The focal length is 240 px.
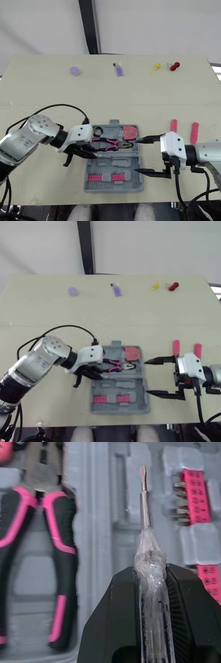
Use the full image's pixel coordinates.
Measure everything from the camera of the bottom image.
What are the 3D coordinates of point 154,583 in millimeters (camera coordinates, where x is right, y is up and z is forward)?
(15, -11, 83)

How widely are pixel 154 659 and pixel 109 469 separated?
14.9cm

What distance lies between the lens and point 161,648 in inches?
2.73

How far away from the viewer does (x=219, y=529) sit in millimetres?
187

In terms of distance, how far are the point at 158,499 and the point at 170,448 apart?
0.046 meters

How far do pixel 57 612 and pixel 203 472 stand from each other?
0.156 m

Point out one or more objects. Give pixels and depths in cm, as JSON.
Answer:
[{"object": "pliers", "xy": [62, 531], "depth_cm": 16.3}, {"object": "pink bit strip", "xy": [194, 498], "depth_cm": 18.1}, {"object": "screwdriver", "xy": [146, 526], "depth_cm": 11.0}]

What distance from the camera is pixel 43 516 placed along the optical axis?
0.171 meters

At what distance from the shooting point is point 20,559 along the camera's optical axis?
167 millimetres

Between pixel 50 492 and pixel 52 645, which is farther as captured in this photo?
pixel 50 492

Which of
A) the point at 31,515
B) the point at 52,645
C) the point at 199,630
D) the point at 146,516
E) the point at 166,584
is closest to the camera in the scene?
the point at 199,630

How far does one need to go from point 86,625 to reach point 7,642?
11.0 centimetres

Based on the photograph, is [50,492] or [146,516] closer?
[146,516]

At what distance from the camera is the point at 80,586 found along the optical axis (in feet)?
0.521

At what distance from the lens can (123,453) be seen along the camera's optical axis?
0.627 feet

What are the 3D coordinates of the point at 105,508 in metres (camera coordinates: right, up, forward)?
(-0.004, 0.031, 0.172)

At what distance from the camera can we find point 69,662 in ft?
0.482

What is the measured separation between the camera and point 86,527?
16.8 cm
